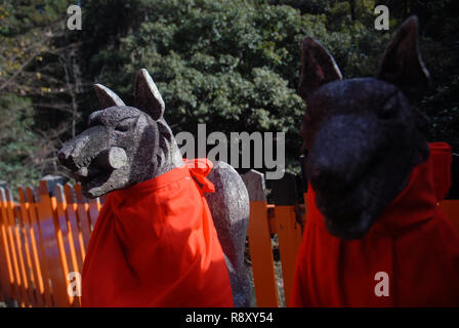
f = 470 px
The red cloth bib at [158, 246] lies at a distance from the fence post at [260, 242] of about 0.5 meters.
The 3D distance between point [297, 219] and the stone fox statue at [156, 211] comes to 0.6 meters.
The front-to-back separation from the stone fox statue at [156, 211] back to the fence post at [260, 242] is 0.4 meters.
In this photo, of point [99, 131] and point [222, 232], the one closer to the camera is point [99, 131].
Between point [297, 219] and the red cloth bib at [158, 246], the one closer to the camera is the red cloth bib at [158, 246].
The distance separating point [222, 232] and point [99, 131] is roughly 0.5 meters.
